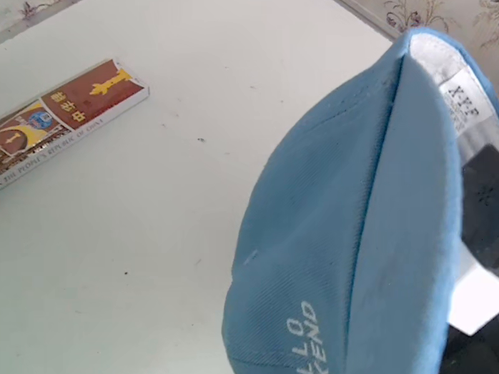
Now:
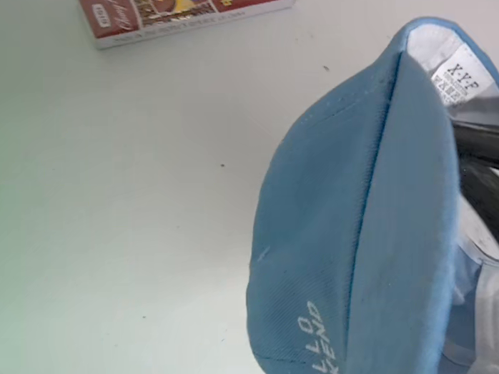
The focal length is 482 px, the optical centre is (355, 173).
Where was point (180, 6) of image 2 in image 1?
[33, 139]
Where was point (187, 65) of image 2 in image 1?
[59, 192]
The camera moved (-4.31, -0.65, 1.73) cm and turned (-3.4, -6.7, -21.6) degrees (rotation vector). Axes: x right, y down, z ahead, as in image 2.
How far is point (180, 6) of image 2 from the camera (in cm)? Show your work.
In image 1: (33, 139)
Lens distortion: small, but non-square pixels can throw off triangulation
Estimated depth ≈ 43.5 cm
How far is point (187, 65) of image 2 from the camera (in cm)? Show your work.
In image 1: (59, 192)
Lens distortion: small, but non-square pixels can throw off triangulation
Estimated depth ≈ 43.4 cm
